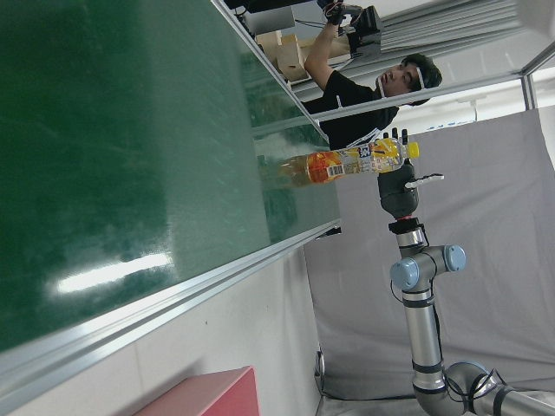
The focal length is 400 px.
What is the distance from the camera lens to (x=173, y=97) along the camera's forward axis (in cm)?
28.3

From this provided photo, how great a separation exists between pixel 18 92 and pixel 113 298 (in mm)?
98

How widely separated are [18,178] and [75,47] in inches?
3.06

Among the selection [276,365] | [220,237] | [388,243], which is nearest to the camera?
[220,237]

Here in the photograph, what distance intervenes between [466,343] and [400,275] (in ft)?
2.142

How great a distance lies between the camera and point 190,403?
49.5cm

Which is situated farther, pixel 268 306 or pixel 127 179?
pixel 268 306

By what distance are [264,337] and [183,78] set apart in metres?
0.815

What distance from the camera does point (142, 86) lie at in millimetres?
246

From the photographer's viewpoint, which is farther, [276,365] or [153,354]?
[276,365]

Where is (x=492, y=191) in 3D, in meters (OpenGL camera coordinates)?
(0.789, 0.062, -1.472)

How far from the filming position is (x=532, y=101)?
4.783ft

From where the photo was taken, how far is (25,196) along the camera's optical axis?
15.2 centimetres

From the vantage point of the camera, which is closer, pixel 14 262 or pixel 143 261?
pixel 14 262

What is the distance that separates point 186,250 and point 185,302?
0.111ft

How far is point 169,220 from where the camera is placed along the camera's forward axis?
0.251m

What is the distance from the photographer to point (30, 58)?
164 mm

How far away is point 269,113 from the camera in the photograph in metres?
0.566

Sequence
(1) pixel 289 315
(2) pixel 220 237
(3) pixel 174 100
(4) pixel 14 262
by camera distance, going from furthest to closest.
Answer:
1. (1) pixel 289 315
2. (2) pixel 220 237
3. (3) pixel 174 100
4. (4) pixel 14 262

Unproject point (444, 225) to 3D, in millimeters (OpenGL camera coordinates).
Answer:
(625, -68, -1511)

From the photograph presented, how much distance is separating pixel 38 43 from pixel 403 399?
161.7cm

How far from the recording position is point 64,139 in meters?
0.174

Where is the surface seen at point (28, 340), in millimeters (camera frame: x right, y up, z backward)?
(-93, -49, -148)
